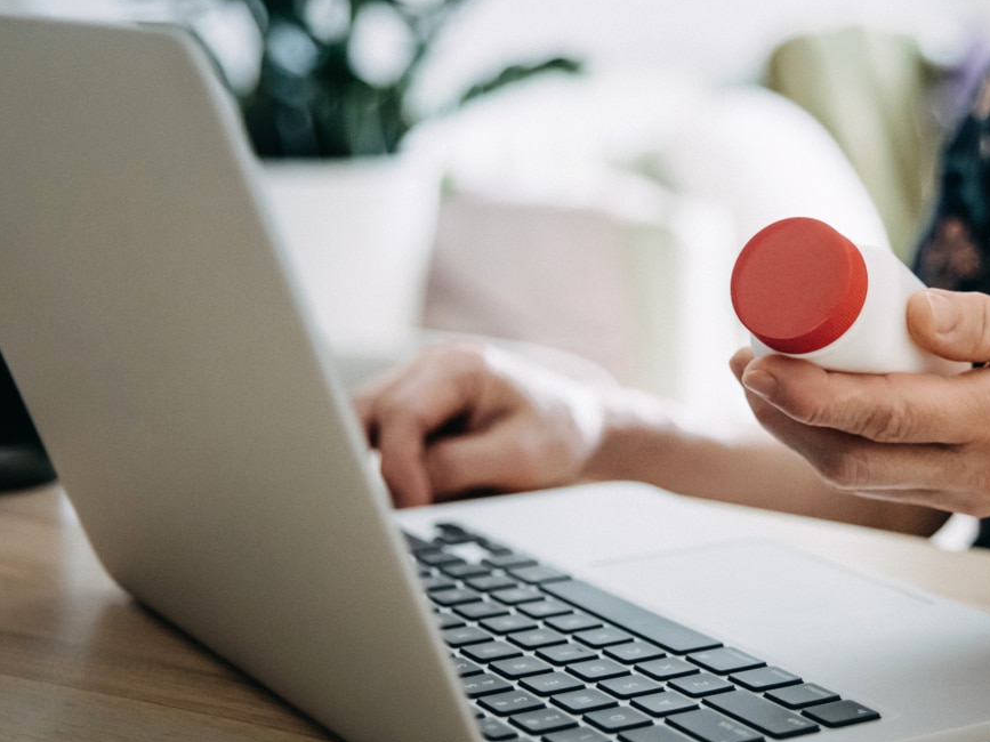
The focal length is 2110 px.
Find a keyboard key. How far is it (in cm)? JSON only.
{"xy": [632, 618], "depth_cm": 74.6}
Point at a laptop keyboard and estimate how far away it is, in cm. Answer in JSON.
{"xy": [600, 668], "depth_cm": 69.1}
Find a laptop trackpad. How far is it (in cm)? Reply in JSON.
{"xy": [764, 595], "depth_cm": 79.5}
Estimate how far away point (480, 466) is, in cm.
99.0
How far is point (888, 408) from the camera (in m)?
0.683
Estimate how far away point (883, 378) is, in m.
0.684
